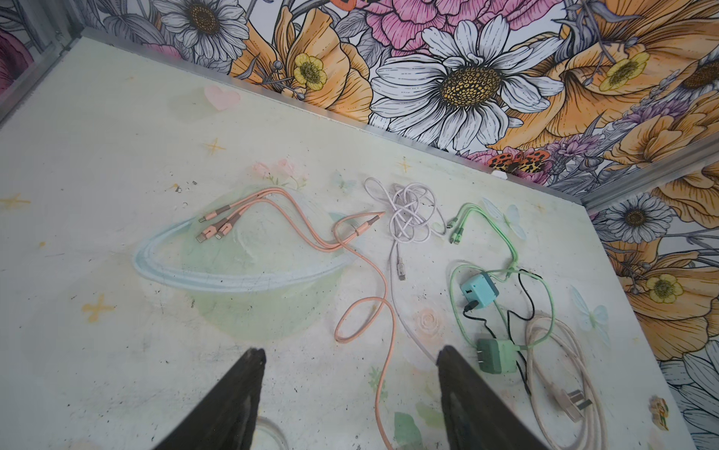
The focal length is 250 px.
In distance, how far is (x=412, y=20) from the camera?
0.376 m

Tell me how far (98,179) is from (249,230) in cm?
17.2

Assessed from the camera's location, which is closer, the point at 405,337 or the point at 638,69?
the point at 405,337

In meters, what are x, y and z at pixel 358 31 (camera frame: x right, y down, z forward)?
(-0.002, -0.280, 0.387)

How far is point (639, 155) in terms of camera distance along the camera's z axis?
0.624 metres

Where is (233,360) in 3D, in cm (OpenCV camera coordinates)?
(-13.2, 13.2, 26.7)

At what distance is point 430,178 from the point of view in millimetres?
514

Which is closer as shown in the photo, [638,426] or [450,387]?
[450,387]

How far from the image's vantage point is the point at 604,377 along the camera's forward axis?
0.478 meters

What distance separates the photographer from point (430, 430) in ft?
1.047

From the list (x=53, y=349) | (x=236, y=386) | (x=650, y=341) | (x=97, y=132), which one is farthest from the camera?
(x=650, y=341)

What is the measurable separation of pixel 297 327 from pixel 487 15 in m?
0.484

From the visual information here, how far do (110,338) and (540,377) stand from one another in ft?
1.851

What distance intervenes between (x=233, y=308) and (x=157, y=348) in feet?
0.235

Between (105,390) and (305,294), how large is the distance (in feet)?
0.629

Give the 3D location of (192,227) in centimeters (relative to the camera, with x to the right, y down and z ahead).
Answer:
(-20.1, 0.2, 30.1)

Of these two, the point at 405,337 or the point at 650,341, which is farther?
the point at 650,341

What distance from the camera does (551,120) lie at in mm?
530

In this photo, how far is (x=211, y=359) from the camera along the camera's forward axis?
0.853 feet

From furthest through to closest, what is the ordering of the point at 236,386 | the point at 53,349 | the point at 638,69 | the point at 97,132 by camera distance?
the point at 638,69, the point at 97,132, the point at 53,349, the point at 236,386

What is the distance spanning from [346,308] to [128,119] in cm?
36.7

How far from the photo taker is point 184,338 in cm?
25.7

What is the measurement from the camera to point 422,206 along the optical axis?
1.552ft
